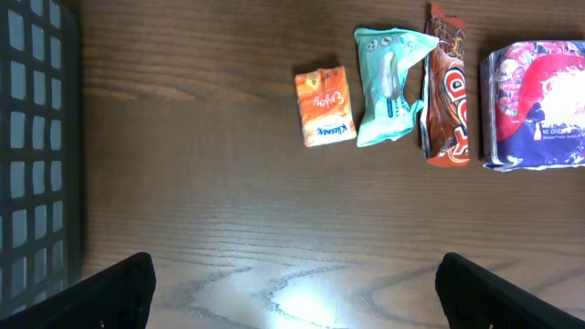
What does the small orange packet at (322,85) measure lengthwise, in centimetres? 7.5
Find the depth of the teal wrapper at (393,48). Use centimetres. 28.5
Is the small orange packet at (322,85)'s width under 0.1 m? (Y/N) Y
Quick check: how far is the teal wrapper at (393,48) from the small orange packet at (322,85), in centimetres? 7.6
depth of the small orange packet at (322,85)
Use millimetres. 295
